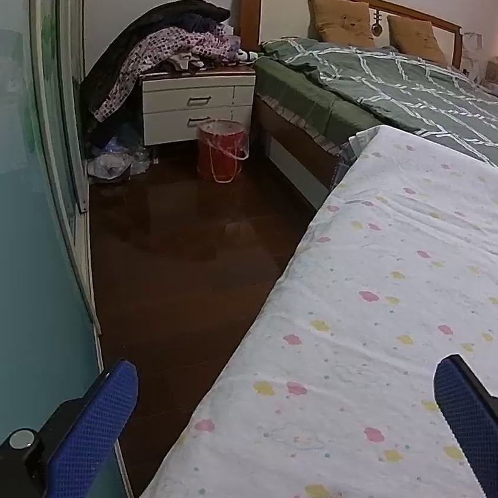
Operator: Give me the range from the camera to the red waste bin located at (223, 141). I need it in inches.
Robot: 63.9 inches.
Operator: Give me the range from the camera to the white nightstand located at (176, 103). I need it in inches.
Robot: 63.0 inches.
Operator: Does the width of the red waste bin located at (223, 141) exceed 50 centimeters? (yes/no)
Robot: No.
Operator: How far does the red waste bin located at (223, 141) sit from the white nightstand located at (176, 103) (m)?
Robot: 0.312 meters.
